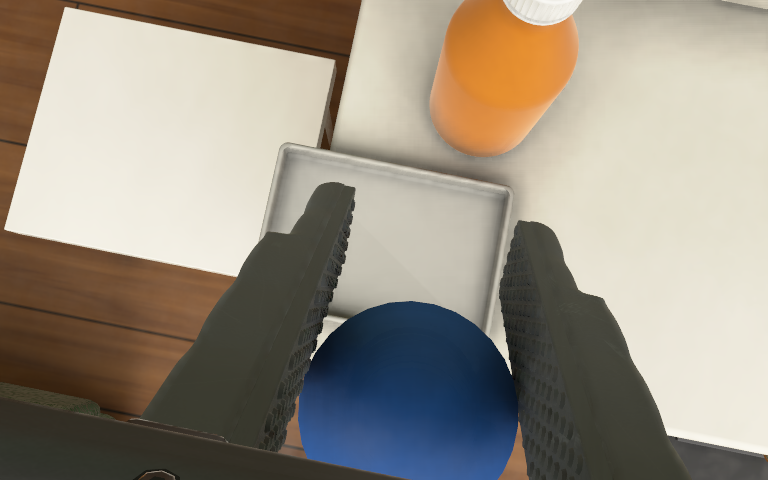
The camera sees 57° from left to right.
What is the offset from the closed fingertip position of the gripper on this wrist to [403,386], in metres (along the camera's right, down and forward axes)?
(-0.009, 0.030, -0.061)

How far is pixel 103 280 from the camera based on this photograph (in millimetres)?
1230

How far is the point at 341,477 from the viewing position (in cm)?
7.6

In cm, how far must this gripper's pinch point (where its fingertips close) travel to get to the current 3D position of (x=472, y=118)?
14.3

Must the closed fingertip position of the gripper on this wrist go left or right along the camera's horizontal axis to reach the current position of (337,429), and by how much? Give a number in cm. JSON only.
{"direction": "left", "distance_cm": 2.3}

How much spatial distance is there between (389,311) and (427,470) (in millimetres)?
34

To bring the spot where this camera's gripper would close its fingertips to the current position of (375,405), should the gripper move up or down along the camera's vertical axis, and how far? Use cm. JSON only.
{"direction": "down", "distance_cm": 3.4}

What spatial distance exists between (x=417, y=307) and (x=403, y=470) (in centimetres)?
3.4

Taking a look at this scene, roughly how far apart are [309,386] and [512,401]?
0.145 ft

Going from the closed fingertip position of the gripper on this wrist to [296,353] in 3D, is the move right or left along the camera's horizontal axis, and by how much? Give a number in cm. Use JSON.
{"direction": "left", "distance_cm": 2.9}

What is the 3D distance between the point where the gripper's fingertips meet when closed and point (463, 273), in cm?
18.2

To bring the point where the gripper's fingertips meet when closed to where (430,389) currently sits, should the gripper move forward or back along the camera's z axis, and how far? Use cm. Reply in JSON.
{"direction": "back", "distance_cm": 6.1}

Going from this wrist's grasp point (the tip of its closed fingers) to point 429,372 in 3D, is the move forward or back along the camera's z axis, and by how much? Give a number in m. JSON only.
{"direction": "back", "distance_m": 0.060}

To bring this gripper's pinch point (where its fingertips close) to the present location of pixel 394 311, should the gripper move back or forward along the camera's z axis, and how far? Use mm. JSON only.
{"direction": "back", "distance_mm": 53}

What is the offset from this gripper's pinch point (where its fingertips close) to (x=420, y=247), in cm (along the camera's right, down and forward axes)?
(0.7, 0.4, 18.0)

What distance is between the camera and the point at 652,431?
11.4 cm

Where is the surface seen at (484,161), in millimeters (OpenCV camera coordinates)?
(57, -44, 398)

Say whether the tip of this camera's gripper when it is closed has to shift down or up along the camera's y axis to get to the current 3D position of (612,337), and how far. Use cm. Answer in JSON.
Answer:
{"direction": "down", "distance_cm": 2.0}

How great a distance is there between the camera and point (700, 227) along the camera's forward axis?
39.6 cm

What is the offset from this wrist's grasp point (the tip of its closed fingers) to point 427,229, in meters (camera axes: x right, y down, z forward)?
(0.011, -0.006, 0.182)
